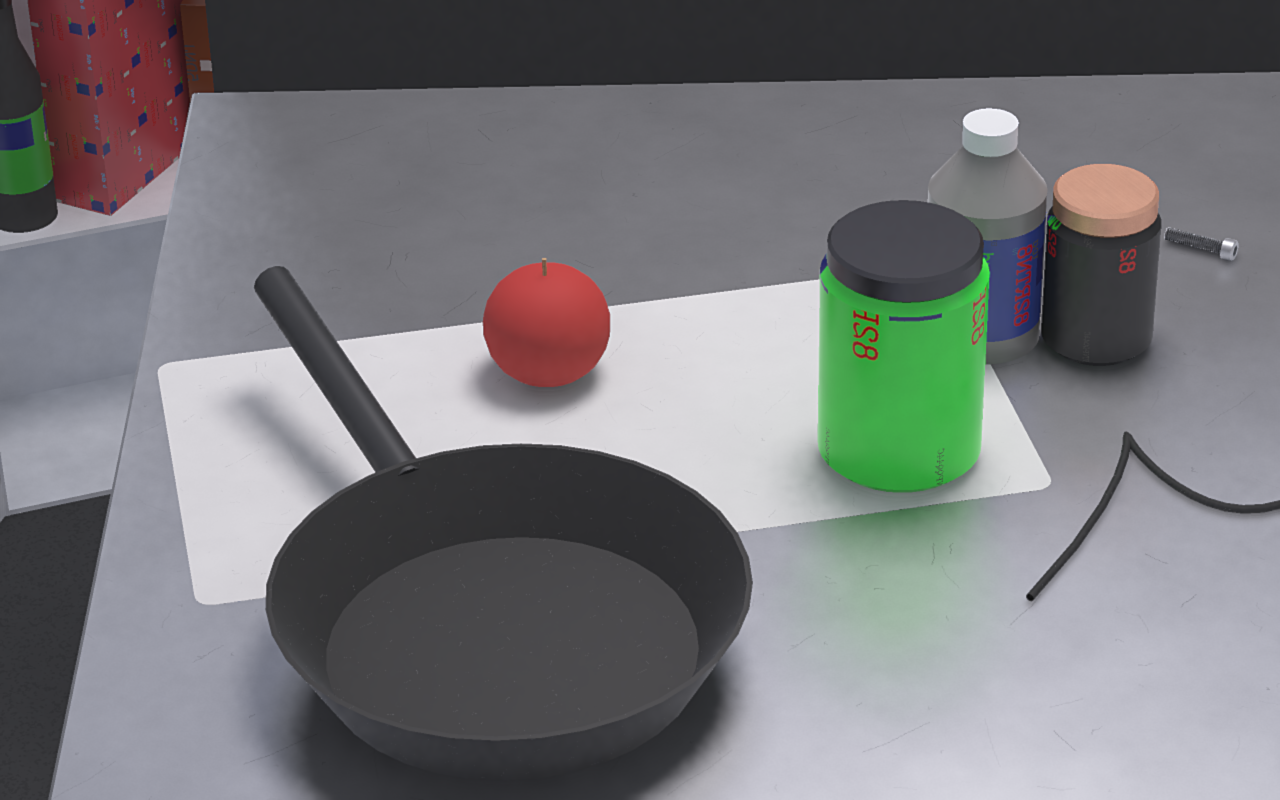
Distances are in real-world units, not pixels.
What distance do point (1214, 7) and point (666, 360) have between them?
2.039ft

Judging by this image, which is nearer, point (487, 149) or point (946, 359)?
point (946, 359)

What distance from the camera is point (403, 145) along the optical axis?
214.4 centimetres

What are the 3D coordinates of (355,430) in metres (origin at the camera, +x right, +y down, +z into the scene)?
(-0.149, 0.016, 1.808)

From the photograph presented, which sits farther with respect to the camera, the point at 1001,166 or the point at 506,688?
the point at 1001,166

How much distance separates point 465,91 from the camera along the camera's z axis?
219.9 centimetres

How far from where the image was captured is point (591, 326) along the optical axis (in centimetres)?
188.6

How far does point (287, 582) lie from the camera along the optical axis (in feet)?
5.622

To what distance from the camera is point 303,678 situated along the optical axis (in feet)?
5.381

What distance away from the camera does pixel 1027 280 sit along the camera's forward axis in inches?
75.10

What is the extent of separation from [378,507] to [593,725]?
0.224 meters

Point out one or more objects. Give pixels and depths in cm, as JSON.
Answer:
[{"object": "bolt", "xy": [1204, 243], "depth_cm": 201.7}]

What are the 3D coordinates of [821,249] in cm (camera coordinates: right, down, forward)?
(10.7, -8.9, 203.4)

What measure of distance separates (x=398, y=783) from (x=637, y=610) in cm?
17.0

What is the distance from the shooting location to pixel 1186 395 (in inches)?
74.84

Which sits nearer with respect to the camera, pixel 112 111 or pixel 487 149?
pixel 487 149

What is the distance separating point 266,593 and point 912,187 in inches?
22.60

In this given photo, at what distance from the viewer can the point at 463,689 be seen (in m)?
1.694
